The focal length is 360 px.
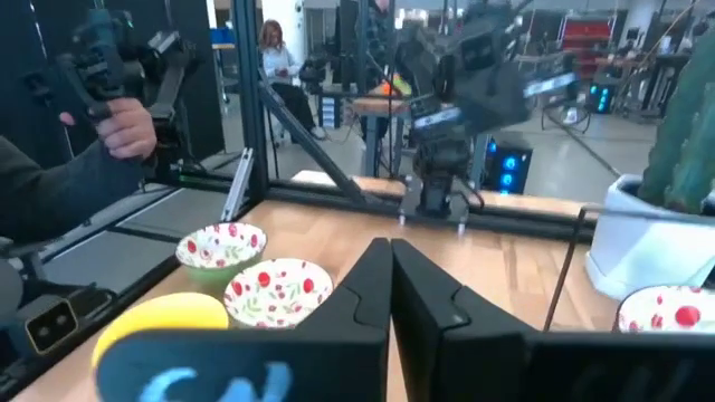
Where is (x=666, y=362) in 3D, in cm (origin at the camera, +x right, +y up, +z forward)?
(3.0, -1.6, 3.5)

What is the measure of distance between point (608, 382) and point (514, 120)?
48.6cm

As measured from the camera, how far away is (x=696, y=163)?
0.446 metres

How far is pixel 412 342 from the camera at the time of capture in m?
0.079

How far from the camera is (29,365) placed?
395 mm

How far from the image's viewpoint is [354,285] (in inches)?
2.90

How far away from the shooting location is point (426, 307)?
68 millimetres

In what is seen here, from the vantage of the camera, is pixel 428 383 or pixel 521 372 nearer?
pixel 521 372

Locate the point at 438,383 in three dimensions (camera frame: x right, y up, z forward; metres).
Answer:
(0.014, -0.032, 0.063)

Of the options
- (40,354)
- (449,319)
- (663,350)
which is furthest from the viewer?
(40,354)

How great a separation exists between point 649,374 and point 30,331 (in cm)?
53.8

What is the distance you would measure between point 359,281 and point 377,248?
0.075ft

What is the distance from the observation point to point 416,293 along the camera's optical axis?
7.4cm

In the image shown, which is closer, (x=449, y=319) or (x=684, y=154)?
(x=449, y=319)

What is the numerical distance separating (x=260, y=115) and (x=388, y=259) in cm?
73.9

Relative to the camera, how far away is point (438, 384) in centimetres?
6.3

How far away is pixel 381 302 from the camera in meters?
0.067
